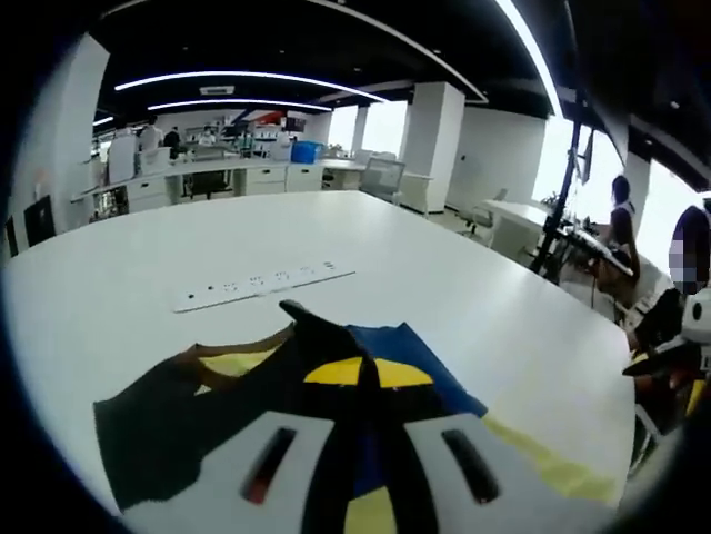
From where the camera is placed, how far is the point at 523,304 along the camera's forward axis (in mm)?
370

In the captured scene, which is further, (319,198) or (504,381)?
(319,198)

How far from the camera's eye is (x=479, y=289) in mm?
399

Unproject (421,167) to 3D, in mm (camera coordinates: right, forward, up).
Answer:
(1025, 3942, 1689)

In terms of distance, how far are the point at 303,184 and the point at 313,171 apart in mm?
166

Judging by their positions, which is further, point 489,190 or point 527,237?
point 489,190

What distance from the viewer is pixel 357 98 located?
17.747 feet

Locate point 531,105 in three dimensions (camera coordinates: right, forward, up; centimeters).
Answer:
(325.5, 292.3, 303.4)

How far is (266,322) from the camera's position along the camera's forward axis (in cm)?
25.6

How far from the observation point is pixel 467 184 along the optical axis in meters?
4.466

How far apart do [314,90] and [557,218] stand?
21.872ft

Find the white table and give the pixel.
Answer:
[133,278]

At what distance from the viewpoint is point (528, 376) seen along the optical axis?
0.708 feet

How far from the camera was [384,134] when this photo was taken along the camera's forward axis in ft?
17.219

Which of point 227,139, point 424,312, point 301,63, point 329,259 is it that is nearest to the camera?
point 424,312

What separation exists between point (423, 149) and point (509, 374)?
428.9cm

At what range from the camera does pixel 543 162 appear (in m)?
3.201

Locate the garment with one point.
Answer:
(400, 362)

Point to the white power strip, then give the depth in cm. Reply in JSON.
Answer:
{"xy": [264, 285], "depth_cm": 32.0}

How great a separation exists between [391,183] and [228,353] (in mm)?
2555
